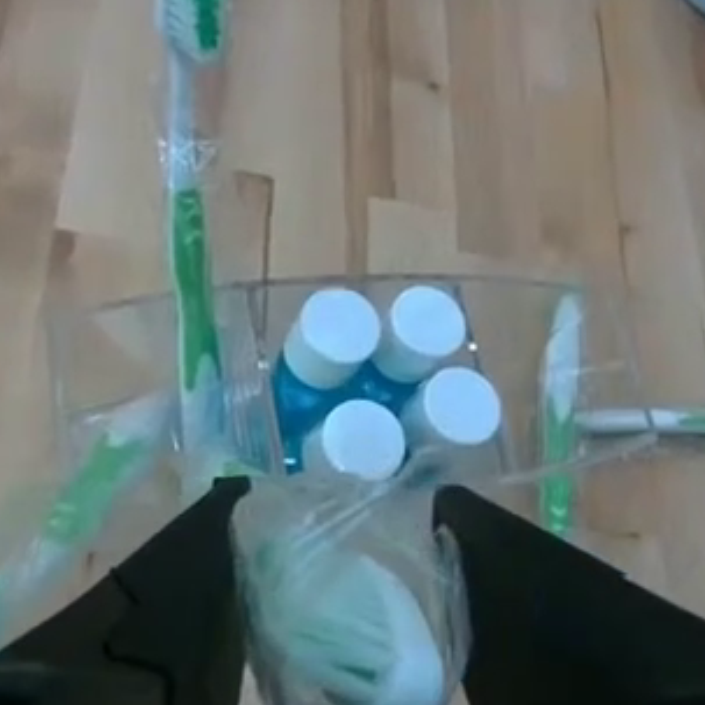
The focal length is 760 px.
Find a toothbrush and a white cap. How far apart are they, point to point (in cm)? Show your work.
Toothbrush: pixel (561, 352), depth ~ 33.3 cm
White cap: pixel (422, 338), depth ~ 20.8 cm
Gap in the image plane ~ 8.6 cm
Depth gap = 33.3 - 20.8 = 12.5 cm
Distance = sqrt(gap in the image plane**2 + depth gap**2) = sqrt(8.6**2 + 12.5**2) = 15.2 cm
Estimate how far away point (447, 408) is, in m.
0.203
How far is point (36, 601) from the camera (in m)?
0.249
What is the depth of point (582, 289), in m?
0.353
